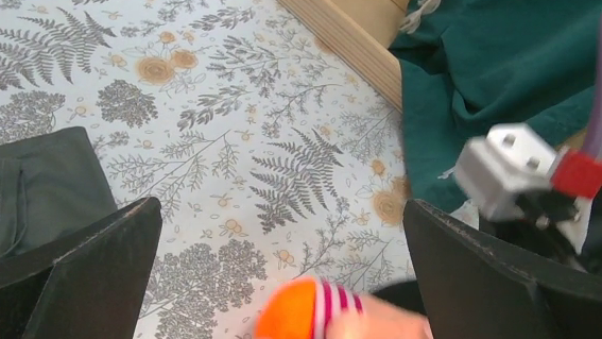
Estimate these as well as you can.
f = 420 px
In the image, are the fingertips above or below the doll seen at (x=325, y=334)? above
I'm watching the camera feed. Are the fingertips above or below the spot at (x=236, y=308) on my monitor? above
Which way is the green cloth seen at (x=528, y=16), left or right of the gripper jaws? right
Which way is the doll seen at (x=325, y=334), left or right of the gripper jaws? right
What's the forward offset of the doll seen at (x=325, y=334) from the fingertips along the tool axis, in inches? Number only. 0.3
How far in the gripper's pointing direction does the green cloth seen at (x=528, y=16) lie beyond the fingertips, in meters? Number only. 0.334
